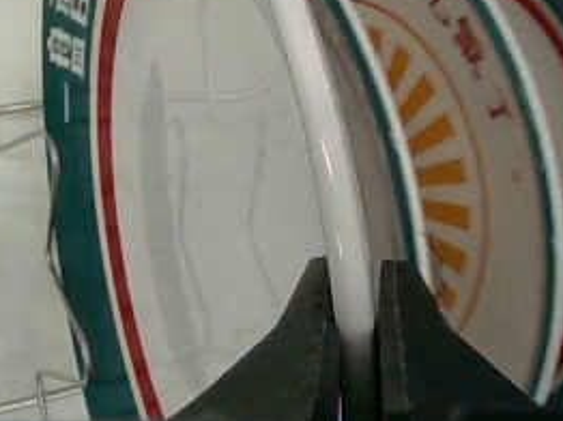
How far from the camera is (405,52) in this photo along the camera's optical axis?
9.34 inches

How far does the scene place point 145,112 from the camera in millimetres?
238

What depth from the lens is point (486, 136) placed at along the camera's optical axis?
0.703ft

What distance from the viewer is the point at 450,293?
0.794ft

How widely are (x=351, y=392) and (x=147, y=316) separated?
169 mm

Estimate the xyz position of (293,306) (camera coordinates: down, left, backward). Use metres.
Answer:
(0.013, -0.002, -0.120)

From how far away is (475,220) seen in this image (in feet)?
0.743

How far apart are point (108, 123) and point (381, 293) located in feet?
0.497

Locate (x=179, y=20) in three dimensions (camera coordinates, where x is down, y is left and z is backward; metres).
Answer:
(-0.046, 0.025, -0.206)

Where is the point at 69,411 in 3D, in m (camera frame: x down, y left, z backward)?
(0.079, 0.083, -0.351)

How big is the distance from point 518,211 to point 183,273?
9.6cm

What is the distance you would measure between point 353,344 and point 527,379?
0.351 ft

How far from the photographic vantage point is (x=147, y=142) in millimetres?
242

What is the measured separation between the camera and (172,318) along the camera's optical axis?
10.04 inches

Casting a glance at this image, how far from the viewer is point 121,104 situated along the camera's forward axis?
0.805 feet

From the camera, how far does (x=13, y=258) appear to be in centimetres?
34.5
